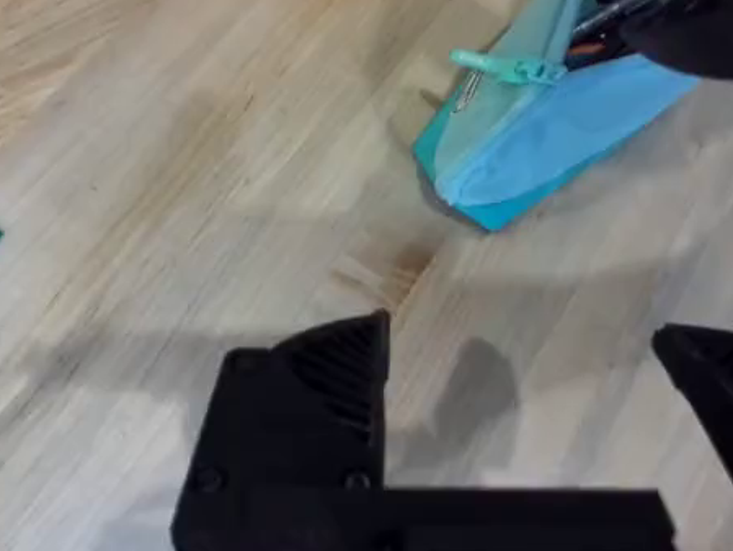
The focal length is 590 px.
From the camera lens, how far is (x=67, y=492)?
303mm

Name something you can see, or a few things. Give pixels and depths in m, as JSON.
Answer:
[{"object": "bag", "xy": [560, 111], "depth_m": 0.314}]

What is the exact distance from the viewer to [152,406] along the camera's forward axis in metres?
0.318

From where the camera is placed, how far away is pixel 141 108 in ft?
1.132

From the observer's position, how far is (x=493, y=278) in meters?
0.374

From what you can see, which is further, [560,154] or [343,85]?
[343,85]

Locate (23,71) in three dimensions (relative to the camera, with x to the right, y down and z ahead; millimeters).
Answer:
(-187, -112, 335)

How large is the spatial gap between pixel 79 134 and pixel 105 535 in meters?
0.212

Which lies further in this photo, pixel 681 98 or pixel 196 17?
pixel 681 98

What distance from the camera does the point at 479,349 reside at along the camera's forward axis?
1.193ft

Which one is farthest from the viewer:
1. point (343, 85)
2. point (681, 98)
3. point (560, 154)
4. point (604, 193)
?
point (681, 98)

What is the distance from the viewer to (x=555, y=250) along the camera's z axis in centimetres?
38.7

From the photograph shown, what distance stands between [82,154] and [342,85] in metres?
0.155

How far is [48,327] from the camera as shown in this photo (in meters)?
0.314

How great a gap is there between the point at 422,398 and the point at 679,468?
18.2cm

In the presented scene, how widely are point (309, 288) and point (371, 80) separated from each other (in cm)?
14.0

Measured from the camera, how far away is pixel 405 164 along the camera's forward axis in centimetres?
37.5

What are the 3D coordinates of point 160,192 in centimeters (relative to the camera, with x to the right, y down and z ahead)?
(-11.5, -4.7, 33.9)
